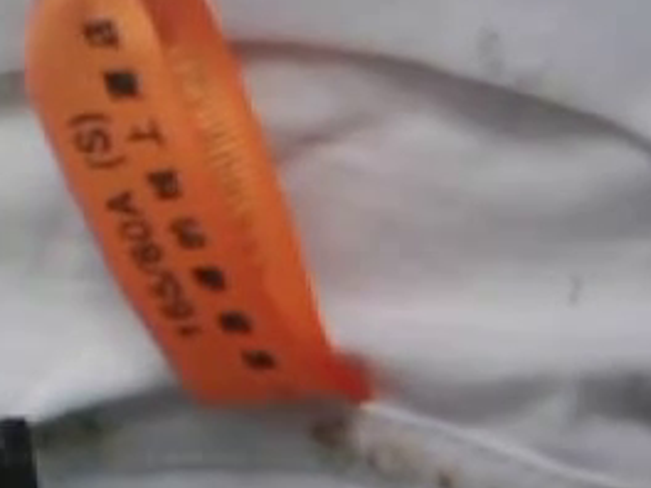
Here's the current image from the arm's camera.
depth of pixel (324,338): 4 inches
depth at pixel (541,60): 4 inches
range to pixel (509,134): 4 inches
